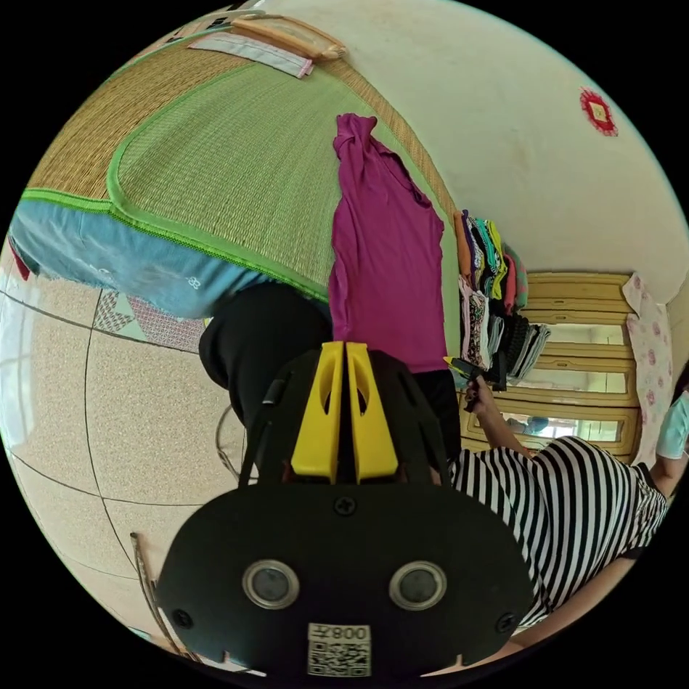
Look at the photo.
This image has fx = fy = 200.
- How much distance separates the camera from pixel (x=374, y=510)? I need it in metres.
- 0.044 m.
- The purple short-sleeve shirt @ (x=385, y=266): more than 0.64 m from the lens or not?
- No.
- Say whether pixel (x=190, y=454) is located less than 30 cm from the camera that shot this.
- No.
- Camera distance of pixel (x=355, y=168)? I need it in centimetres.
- 38.7 cm.
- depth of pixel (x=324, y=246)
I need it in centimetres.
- 33.1 cm.
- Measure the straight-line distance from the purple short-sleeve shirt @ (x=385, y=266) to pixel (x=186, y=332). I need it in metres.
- 0.719 m.
